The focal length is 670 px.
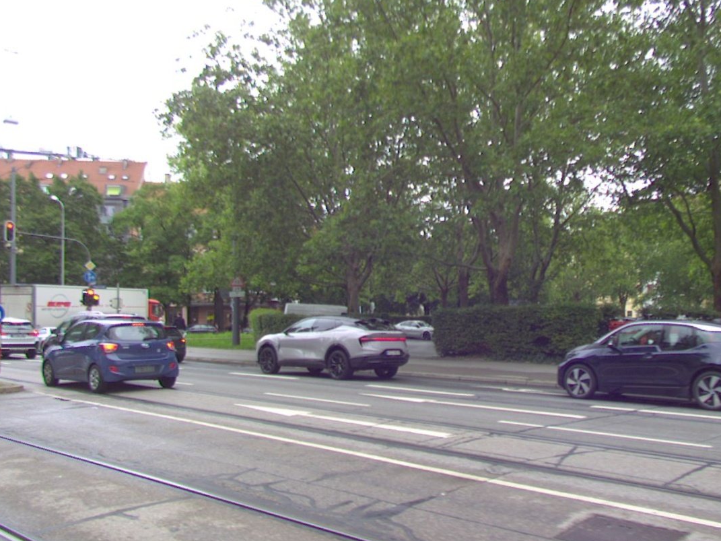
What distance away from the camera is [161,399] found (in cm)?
1269

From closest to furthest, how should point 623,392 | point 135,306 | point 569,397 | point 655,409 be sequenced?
point 655,409, point 623,392, point 569,397, point 135,306

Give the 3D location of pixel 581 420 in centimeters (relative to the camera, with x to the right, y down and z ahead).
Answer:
(322, 211, 943)

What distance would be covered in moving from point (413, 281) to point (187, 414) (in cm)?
4918

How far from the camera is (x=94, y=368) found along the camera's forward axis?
548 inches

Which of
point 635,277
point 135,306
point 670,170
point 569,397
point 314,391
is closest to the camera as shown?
point 569,397

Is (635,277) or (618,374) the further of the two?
(635,277)

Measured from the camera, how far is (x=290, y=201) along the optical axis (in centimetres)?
3260

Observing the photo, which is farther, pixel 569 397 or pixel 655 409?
pixel 569 397

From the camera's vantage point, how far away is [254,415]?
1028cm

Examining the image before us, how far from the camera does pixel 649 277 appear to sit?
248ft

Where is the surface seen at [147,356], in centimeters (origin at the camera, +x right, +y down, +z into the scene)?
(-426, 169, 1394)

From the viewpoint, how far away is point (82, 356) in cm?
1441

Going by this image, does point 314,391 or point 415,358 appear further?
point 415,358

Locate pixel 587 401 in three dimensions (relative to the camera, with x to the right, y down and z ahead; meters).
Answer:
(4.34, 2.42, 12.39)

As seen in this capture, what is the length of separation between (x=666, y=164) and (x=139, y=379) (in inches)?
647

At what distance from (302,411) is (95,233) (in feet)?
216

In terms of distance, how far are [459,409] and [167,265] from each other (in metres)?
63.9

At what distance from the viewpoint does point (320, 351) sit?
58.6ft

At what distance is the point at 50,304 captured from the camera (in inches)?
1628

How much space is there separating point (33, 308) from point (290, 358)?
27.0 metres

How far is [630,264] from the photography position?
71.3 metres

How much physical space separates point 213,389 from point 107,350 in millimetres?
2199
